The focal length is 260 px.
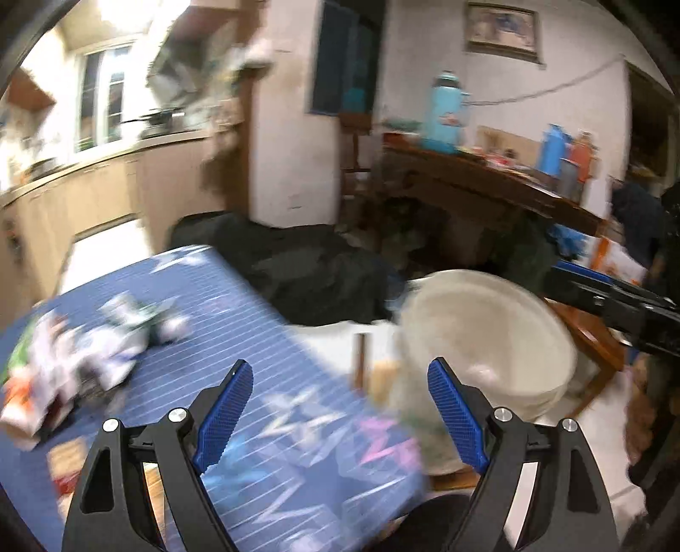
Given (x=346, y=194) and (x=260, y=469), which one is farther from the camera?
(x=346, y=194)

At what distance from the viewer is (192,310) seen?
1.074ft

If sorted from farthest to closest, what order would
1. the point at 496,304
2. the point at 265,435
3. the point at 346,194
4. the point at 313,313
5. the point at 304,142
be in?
the point at 346,194, the point at 304,142, the point at 313,313, the point at 496,304, the point at 265,435

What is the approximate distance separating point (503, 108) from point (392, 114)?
896mm

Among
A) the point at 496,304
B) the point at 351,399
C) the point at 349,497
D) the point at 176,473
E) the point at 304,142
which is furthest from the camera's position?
the point at 304,142

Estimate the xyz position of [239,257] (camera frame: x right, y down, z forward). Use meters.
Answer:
(-0.447, -0.135, 1.103)

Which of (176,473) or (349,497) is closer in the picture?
(176,473)

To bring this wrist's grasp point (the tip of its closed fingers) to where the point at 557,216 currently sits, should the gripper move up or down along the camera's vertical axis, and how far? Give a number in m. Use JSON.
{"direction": "up", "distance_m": 0.235}

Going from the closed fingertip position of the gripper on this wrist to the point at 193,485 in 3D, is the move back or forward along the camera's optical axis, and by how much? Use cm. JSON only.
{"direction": "back", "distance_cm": 8.7}

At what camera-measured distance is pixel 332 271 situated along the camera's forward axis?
1.13m

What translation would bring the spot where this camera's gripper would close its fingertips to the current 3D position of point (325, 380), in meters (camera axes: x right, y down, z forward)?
(-0.015, 0.063, 0.134)

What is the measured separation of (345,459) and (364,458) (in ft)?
0.06

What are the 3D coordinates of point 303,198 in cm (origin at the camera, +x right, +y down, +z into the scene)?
(-23.1, -56.6, 158.0)

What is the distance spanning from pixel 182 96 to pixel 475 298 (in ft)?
8.17

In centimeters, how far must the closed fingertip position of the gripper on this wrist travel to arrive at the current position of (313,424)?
12.9

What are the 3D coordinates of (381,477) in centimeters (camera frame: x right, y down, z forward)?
(3.5, 16.1, 17.9)

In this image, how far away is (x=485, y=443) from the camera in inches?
2.45

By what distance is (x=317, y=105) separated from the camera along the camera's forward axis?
131.4cm

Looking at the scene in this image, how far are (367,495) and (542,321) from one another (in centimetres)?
34.4

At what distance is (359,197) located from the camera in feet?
5.49

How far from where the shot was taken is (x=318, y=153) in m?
1.49

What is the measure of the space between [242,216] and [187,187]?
0.44m

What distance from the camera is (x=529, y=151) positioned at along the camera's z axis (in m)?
1.17

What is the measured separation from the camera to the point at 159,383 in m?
0.22

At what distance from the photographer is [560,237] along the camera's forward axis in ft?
3.65

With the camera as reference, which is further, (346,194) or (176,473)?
(346,194)

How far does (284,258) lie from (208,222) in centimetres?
41.5
